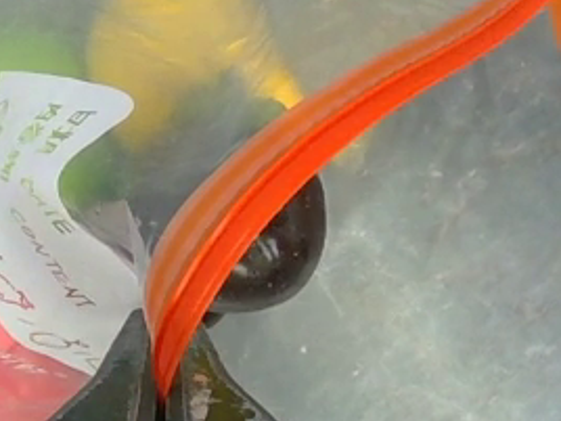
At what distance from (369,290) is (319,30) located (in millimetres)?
115

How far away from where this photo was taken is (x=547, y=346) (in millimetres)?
387

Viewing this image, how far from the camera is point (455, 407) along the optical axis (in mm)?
379

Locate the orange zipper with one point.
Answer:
[411, 86]

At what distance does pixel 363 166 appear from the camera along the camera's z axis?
0.366 metres

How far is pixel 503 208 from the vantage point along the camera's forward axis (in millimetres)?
379

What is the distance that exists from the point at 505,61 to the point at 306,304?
13.9 cm

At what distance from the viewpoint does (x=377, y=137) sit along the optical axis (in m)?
0.367

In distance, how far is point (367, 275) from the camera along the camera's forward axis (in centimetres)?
36.8

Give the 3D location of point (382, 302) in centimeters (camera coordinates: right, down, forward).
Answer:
(4.4, 4.1, 37.0)

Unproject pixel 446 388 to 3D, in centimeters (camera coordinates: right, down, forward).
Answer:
(7.4, 8.0, 37.8)

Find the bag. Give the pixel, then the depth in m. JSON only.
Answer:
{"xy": [415, 283], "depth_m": 0.373}

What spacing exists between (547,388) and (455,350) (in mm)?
47

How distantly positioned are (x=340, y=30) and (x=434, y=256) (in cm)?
10.8

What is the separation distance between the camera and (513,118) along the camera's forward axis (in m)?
0.378

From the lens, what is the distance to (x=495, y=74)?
375mm
